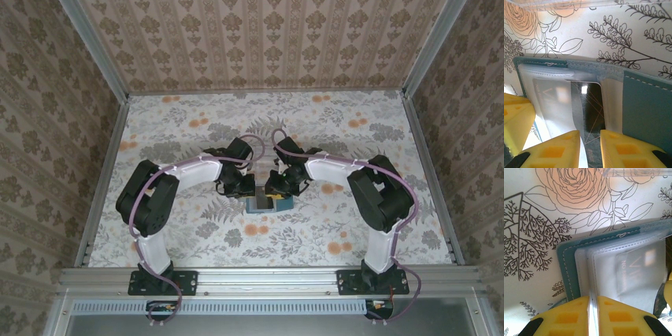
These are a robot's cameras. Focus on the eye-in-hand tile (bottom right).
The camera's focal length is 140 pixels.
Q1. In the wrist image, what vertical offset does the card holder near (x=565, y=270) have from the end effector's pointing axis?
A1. 2.6 cm up.

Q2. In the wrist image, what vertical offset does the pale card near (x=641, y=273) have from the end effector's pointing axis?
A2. 1.4 cm up.

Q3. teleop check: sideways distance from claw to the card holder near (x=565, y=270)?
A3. 1.7 cm to the left.

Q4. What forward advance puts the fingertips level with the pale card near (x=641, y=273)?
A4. 1.5 cm.

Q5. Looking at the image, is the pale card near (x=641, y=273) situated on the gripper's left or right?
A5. Right.

